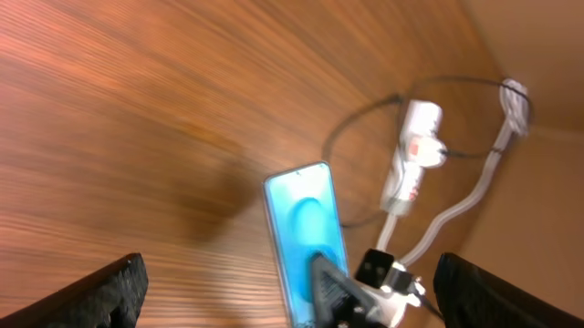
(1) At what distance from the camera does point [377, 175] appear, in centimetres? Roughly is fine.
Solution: 51 cm.
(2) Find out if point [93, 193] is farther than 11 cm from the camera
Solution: Yes.
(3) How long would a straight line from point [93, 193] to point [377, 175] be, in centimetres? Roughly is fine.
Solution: 41 cm.
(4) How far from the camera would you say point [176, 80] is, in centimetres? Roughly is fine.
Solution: 29 cm.
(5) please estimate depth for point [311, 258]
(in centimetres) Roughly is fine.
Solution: 26 cm.
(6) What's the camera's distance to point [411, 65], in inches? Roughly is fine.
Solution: 19 in.
